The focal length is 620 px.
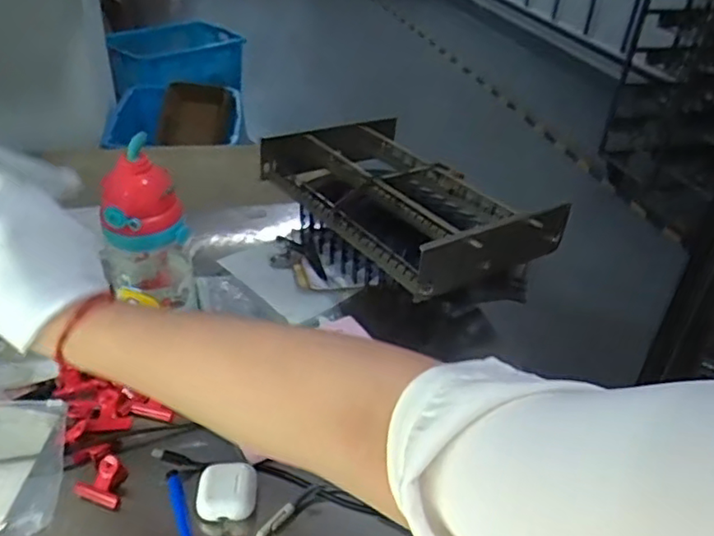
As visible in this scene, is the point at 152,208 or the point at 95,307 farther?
the point at 152,208

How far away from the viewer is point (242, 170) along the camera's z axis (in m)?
1.562

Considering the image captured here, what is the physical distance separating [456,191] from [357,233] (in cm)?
18.0

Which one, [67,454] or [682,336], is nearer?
[67,454]

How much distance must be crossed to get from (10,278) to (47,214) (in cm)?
5.2

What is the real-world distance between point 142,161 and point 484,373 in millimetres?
351

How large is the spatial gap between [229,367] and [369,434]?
10.0 centimetres

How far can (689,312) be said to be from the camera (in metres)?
1.200

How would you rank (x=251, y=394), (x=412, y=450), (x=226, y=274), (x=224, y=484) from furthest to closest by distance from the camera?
(x=226, y=274)
(x=224, y=484)
(x=251, y=394)
(x=412, y=450)

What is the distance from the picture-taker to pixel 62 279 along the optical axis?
1.373 feet

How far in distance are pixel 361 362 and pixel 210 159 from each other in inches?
50.13

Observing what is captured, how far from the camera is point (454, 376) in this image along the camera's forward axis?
32.7 centimetres

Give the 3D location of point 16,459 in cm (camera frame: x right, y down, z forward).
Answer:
(-27.9, 15.7, 51.1)

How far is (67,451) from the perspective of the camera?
0.530m

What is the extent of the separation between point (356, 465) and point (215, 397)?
0.328 feet

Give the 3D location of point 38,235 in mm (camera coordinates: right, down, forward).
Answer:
(-211, -21, 412)

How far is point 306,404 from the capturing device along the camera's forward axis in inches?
14.40

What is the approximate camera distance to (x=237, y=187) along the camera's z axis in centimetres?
157.7

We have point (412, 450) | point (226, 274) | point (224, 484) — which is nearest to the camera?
point (412, 450)

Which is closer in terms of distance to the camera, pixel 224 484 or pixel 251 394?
pixel 251 394

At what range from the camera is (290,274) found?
29.34 inches

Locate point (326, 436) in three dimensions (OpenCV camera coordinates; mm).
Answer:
(-17, 98, 362)

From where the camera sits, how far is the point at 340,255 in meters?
0.766
